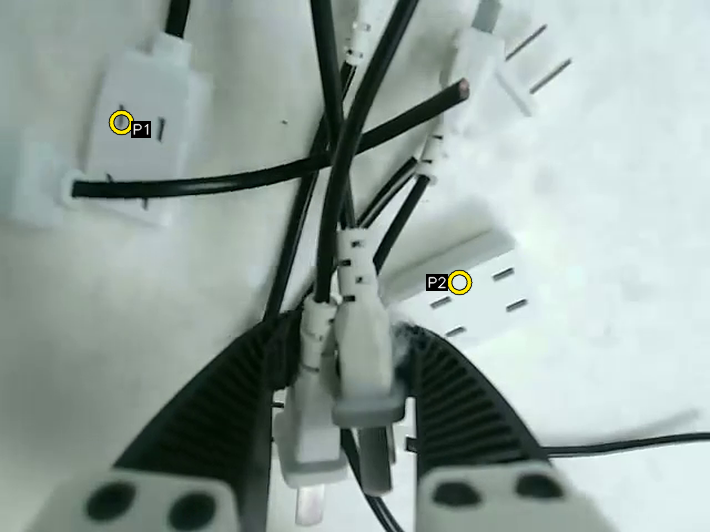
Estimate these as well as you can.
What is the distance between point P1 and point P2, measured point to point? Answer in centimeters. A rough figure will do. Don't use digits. twelve centimetres
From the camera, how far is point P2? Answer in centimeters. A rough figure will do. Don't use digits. seventeen centimetres
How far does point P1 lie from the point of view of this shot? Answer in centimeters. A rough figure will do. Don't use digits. sixteen centimetres
